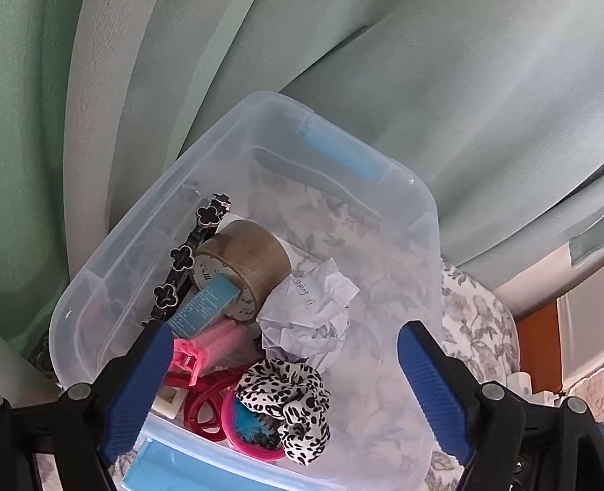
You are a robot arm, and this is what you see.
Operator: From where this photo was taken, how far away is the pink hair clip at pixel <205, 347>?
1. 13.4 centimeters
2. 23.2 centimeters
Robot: 2. 23.2 centimeters
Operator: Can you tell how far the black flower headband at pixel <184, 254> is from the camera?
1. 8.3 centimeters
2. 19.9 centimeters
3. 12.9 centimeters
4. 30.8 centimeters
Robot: 2. 19.9 centimeters
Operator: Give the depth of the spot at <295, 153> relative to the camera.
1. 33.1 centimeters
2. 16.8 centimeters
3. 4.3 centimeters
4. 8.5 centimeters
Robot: 1. 33.1 centimeters
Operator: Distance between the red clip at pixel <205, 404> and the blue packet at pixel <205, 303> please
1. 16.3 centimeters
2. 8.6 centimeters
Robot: 2. 8.6 centimeters
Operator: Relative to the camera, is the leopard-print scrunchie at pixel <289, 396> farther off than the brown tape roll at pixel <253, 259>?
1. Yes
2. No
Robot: 2. No
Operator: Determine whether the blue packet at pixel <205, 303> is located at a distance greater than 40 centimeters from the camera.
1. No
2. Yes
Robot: 1. No
